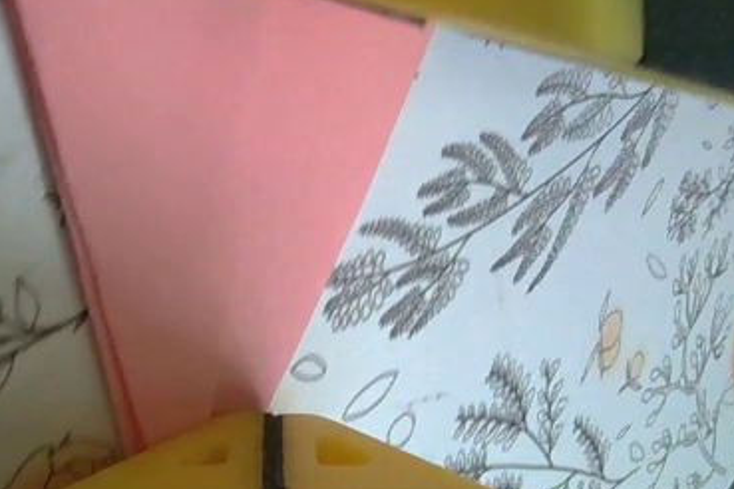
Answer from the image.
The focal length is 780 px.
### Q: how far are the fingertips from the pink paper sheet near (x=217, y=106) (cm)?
It's 4.3 cm.

